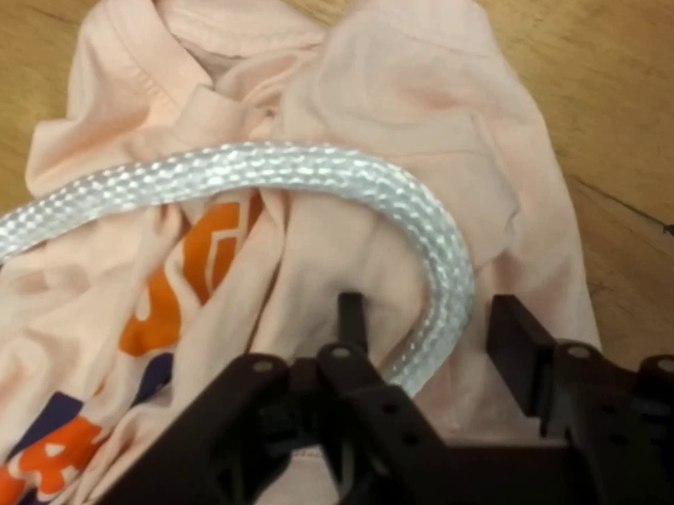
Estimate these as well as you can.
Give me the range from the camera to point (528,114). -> 167 mm.
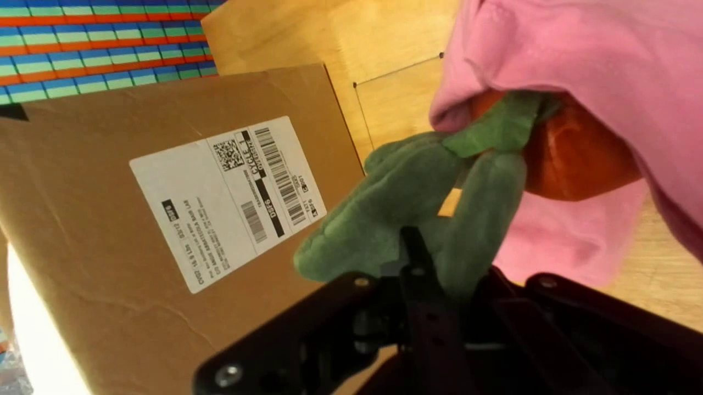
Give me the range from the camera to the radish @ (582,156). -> 156 mm.
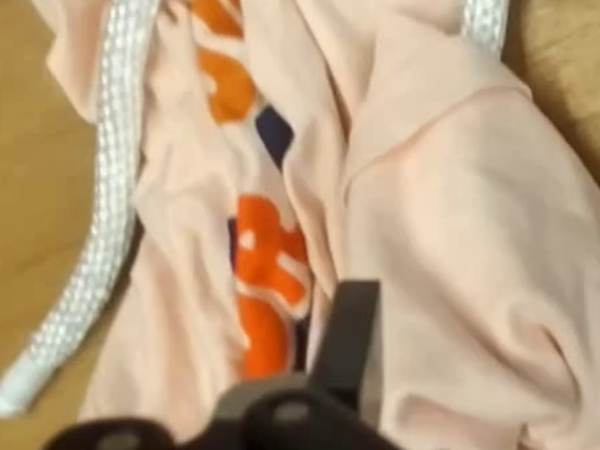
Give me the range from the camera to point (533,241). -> 235 mm.
